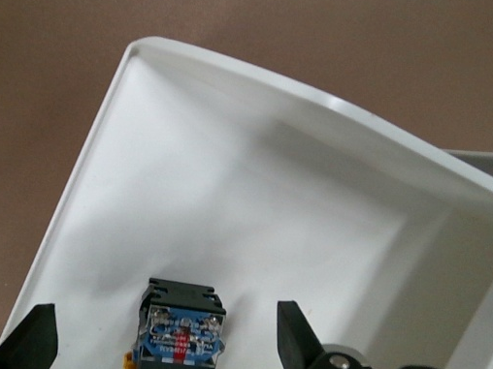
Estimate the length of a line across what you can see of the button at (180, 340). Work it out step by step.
True size ≈ 4.1 cm
Endpoints: (137, 334), (224, 348)
Apparent size = √((224 - 137)² + (348 - 334)²) = 88 px
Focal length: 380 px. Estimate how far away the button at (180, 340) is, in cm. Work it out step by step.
Depth = focal length × true size / apparent size = 380 × 4.1 / 88 = 17.7 cm
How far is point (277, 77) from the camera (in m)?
0.125
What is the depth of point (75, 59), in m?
0.239
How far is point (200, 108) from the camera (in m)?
0.171
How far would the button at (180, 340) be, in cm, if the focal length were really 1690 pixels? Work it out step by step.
Depth = focal length × true size / apparent size = 1690 × 4.1 / 88 = 78.7 cm
